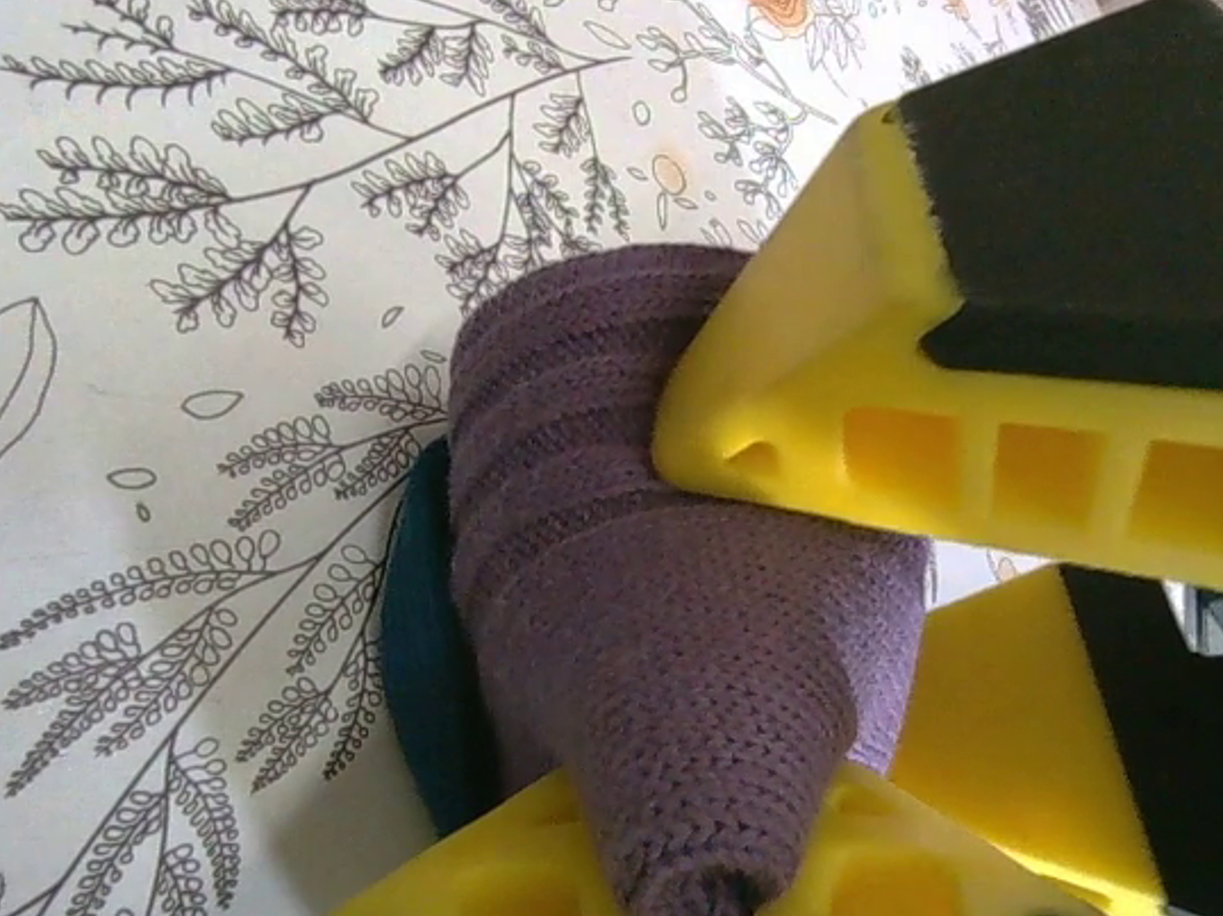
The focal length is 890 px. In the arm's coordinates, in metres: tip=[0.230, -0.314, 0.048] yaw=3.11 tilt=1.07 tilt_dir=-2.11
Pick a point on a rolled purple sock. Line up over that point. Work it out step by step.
Rolled purple sock: pixel (633, 612)
Spot straight below the gripper: (702, 823)
Gap right in the picture ≈ -0.020 m
Gap up in the picture ≈ 0.016 m
Picture right, in the arm's axes = (cos(yaw), sin(yaw)) = (cos(3.11), sin(3.11)) = (-1.000, 0.032)
Picture up, in the arm's axes = (-sin(yaw), cos(yaw)) = (-0.032, -1.000)
Move = gap right × picture right + gap up × picture up = -0.020 × (-1.000, 0.032) + 0.016 × (-0.032, -1.000) = (0.019, -0.017) m
New position = tip + move = (0.230, -0.314) + (0.019, -0.017) = (0.249, -0.331) m
Distance to move = √(0.019² + (-0.017)²) = 0.025 m
Lined up already (within 0.02 m)? 0.025 ≥ 0.02, so no
